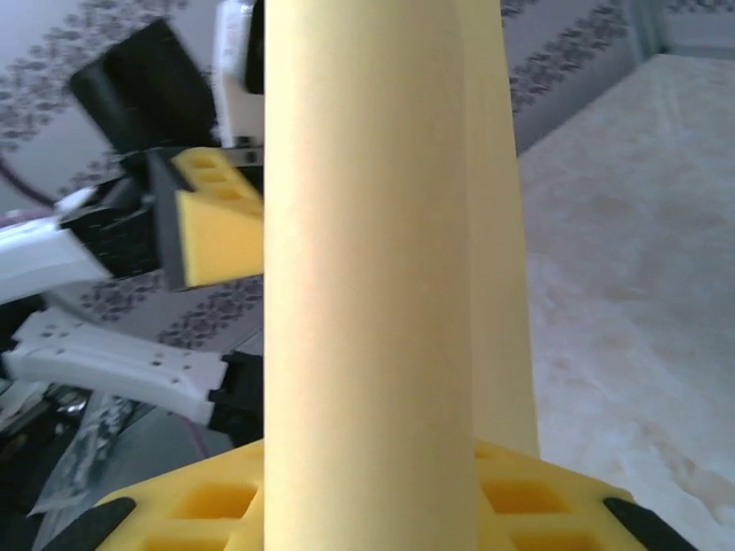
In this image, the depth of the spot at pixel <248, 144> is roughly 23.1cm.
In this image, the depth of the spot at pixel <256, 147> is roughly 23.0cm.
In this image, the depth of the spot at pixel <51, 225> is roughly 31.6cm.
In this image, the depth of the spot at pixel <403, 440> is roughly 5.1cm.
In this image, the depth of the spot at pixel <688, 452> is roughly 33.4cm.
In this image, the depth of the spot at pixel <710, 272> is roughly 41.8cm.
